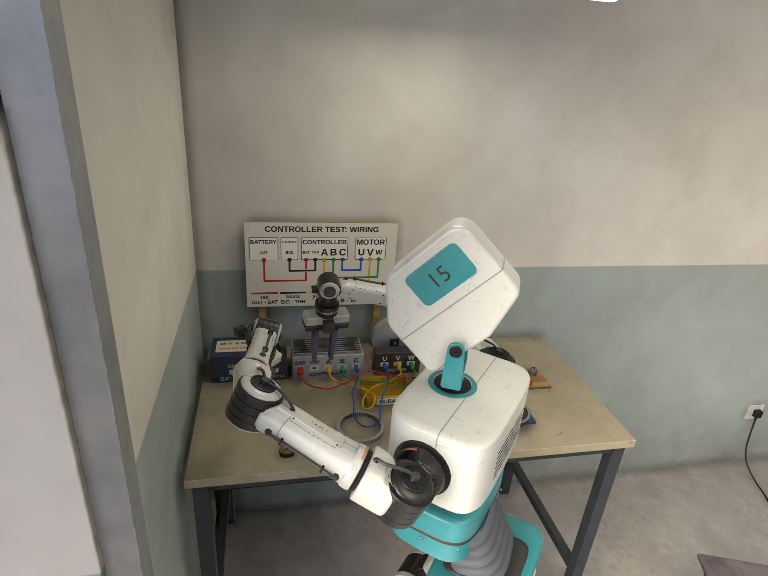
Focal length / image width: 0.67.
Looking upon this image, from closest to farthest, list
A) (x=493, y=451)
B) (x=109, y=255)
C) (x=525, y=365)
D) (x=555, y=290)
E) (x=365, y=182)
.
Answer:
1. (x=109, y=255)
2. (x=493, y=451)
3. (x=365, y=182)
4. (x=525, y=365)
5. (x=555, y=290)

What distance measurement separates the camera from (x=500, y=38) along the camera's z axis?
5.237 ft

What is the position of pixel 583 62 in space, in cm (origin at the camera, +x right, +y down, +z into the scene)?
(64.1, -72.5, 167.8)

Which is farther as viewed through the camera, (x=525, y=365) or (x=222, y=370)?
(x=525, y=365)

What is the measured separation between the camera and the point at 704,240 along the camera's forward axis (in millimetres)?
2073

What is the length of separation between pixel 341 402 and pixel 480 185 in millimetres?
860

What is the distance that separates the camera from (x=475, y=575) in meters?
1.112

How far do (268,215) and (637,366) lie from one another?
1.705 m

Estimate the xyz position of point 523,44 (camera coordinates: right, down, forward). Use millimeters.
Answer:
(432, -754, 1617)

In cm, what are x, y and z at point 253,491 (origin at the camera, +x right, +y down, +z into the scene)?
(-54.0, 84.2, 216.1)

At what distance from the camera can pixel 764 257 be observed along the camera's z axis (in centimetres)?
217.1

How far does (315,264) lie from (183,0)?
2.733ft

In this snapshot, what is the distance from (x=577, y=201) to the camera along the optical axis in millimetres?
1887

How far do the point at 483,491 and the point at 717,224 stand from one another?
167.9 centimetres

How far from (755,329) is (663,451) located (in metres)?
0.720

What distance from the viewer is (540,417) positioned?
1624mm

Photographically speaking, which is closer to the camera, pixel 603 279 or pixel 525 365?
pixel 525 365

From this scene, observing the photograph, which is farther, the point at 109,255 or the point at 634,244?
the point at 634,244

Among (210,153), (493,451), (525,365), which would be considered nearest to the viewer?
(493,451)

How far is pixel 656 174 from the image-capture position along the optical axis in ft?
6.246

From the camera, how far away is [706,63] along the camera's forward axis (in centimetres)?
176.1

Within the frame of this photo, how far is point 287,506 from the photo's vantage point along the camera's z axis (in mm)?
2234

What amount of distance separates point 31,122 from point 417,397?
0.764 meters
